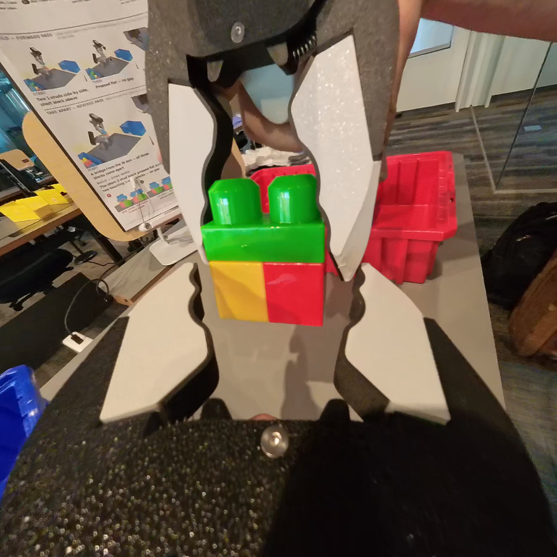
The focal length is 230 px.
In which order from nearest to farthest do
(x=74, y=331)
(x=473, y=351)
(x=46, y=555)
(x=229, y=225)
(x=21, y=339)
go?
(x=46, y=555)
(x=229, y=225)
(x=473, y=351)
(x=21, y=339)
(x=74, y=331)

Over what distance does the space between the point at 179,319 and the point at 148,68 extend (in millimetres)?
118

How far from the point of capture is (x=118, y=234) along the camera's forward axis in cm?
45.7

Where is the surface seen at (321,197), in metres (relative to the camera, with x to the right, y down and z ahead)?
(0.019, -0.035, 0.103)

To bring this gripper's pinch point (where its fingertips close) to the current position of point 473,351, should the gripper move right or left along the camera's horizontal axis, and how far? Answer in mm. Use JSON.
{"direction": "right", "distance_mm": 220}

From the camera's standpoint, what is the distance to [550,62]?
10.112ft

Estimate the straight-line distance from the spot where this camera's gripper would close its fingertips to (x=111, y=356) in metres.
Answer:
0.094

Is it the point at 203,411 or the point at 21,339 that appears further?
the point at 21,339

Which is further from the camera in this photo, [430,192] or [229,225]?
[430,192]

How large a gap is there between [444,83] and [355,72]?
5.463 meters

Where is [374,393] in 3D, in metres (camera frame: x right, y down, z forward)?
(0.026, 0.031, 0.062)

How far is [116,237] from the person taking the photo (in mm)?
457

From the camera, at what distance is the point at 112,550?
0.118 ft

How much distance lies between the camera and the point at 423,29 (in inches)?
138.62

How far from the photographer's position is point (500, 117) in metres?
3.048

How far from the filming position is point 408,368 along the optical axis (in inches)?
2.68

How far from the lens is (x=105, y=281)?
57.7 cm

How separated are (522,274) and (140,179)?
4.540 feet

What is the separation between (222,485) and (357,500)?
24mm

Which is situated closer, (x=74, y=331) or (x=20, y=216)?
(x=74, y=331)

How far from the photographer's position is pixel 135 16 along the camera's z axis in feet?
1.323

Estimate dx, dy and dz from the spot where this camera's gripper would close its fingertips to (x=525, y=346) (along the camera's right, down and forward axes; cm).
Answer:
(97.6, 27.7, 77.8)

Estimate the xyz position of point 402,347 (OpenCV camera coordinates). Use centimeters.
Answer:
(4.0, 2.2, 7.5)

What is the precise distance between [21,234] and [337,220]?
5.898 ft

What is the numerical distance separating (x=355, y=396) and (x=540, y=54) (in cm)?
539.0

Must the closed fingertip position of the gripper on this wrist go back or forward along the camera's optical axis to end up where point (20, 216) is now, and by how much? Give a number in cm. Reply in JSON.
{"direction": "forward", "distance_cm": 128.4}

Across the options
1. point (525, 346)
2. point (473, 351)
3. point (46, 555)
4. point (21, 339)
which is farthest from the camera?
point (525, 346)
